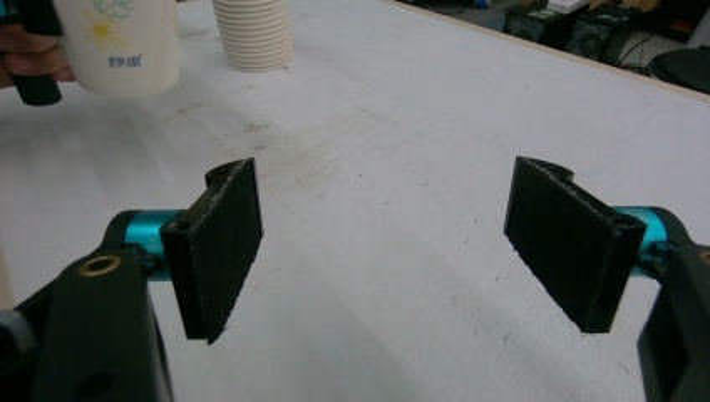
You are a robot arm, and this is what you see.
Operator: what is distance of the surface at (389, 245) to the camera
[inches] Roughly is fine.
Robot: Its depth is about 8 inches.
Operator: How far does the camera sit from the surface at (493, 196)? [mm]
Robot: Depth: 238 millimetres.
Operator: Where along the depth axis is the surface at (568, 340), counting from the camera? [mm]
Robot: Depth: 168 millimetres.
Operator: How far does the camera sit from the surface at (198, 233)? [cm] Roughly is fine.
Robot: The depth is 7 centimetres.
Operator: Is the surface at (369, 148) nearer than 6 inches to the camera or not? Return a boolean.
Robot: False
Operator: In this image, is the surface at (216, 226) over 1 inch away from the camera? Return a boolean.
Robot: True
